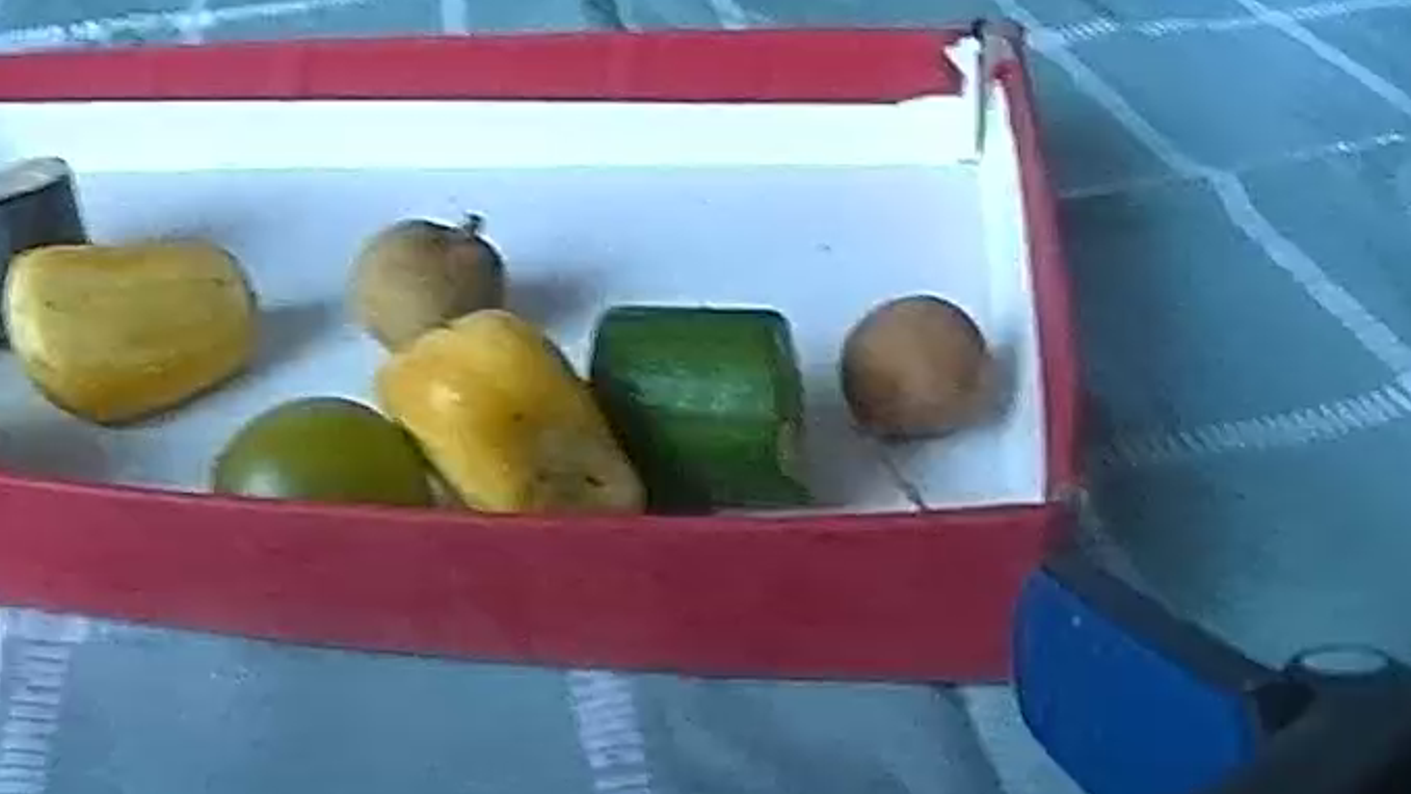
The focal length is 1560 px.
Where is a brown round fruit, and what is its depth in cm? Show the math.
Location: (909, 362)
Endpoints: (840, 367), (988, 367)
Span in pixels = 988 - 840 = 148 px
Actual span ≈ 2.7 cm
Distance from the camera = focal length · actual span / span in pixels = 1560 · 2.7 / 148 = 28.5 cm
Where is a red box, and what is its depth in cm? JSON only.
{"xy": [896, 589], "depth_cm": 21.4}
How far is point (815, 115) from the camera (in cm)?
38.3
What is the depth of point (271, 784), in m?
0.22
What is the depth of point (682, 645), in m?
0.23
